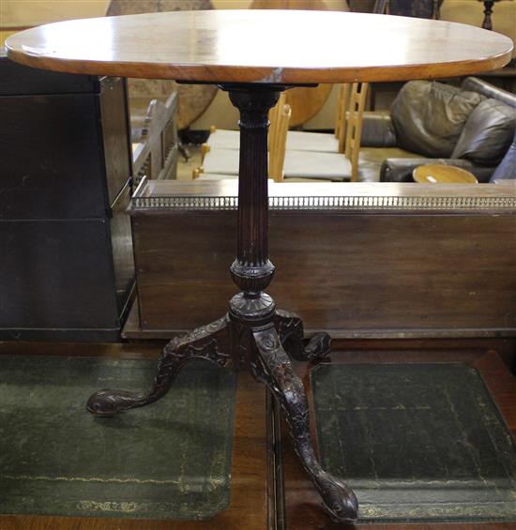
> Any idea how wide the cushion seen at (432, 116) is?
about 0.45 metres
